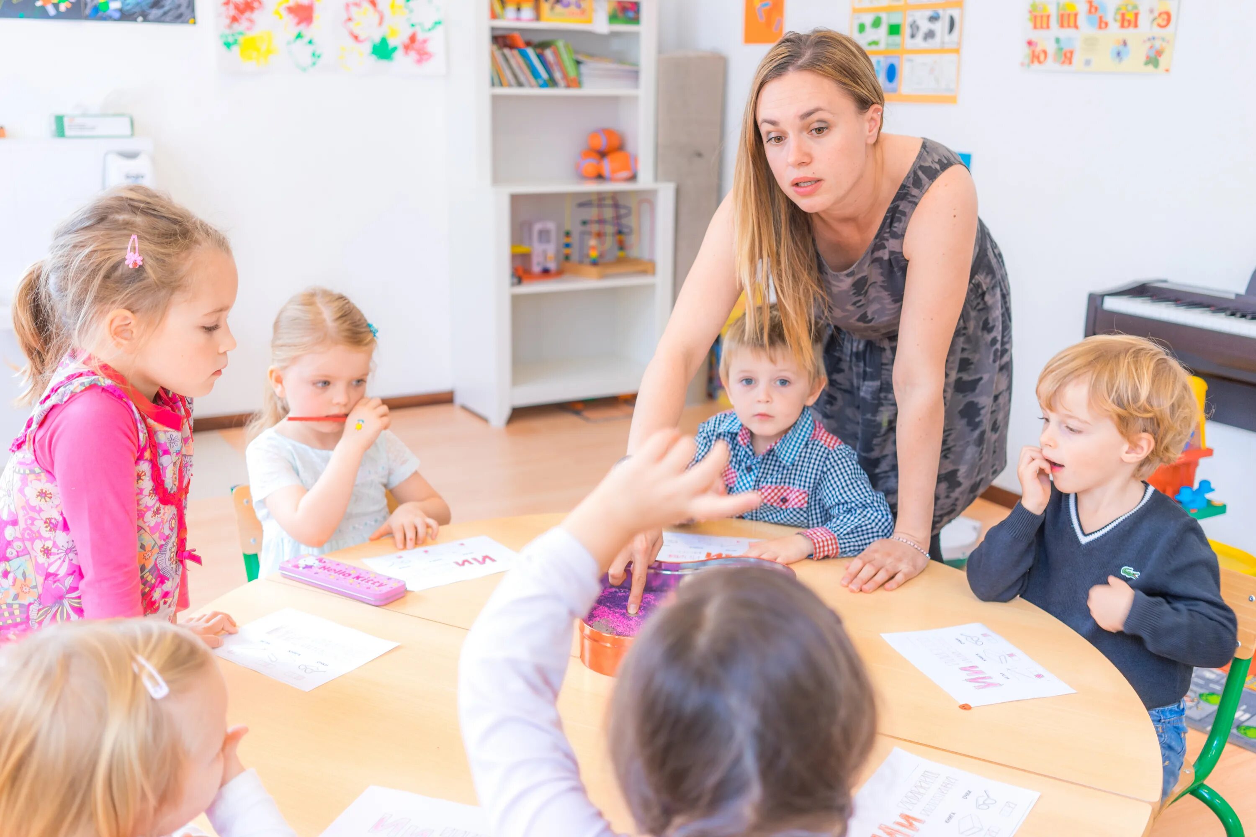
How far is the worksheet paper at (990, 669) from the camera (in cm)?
128.4
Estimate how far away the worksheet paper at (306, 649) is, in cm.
129.4
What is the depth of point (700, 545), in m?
1.64
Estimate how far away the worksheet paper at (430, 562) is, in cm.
156.5
